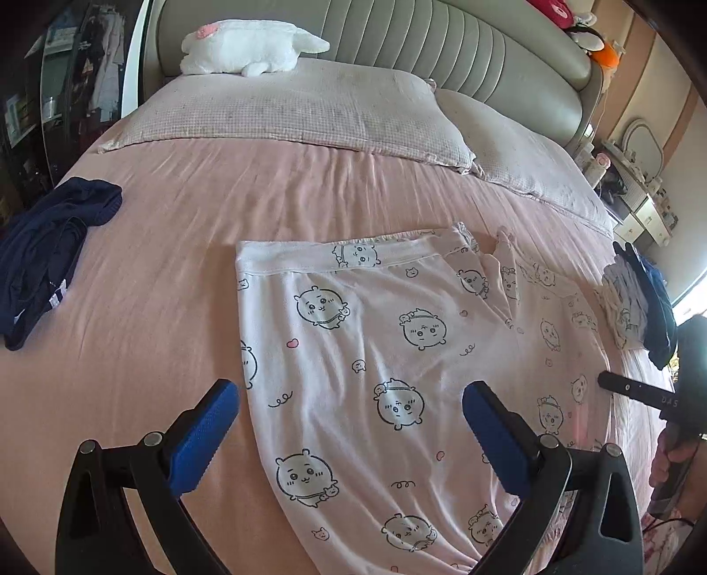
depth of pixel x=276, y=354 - 18.2 centimeters
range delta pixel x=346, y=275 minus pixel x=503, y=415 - 15.5 centimeters
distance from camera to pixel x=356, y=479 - 15.0 centimeters
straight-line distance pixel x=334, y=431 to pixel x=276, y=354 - 6.6 centimeters
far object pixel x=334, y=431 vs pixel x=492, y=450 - pixel x=334, y=431
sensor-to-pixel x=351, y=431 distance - 16.8 centimeters
